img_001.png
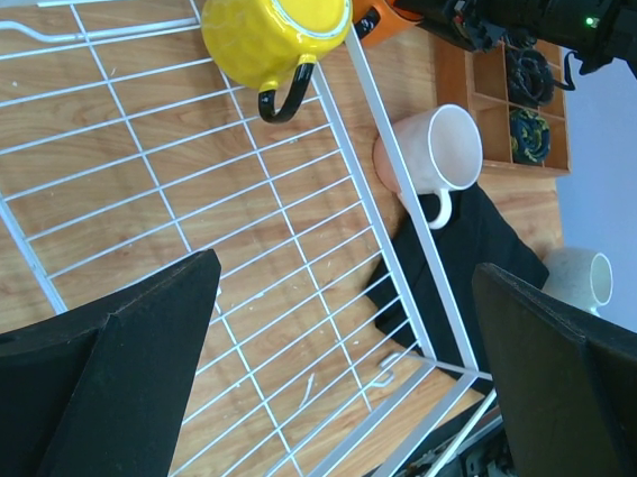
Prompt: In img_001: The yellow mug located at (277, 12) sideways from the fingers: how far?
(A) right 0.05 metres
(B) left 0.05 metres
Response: B

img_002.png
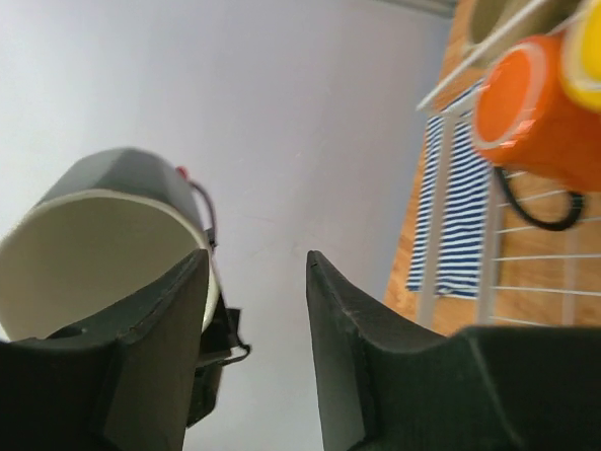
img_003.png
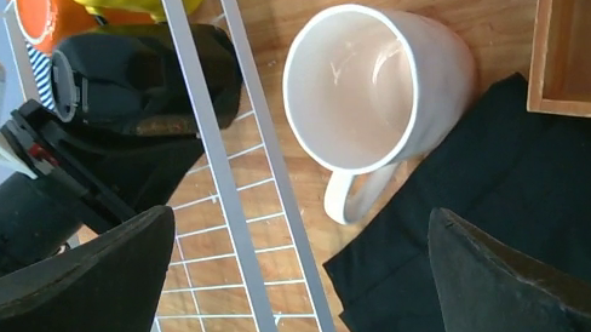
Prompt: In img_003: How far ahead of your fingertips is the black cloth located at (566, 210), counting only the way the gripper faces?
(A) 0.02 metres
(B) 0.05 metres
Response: B

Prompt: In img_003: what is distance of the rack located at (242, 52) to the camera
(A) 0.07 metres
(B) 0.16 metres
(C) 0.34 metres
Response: C

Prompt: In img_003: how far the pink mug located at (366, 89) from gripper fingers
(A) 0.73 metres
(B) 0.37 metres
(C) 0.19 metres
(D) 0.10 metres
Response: C

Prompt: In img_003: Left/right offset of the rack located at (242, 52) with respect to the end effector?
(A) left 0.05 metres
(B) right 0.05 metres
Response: A

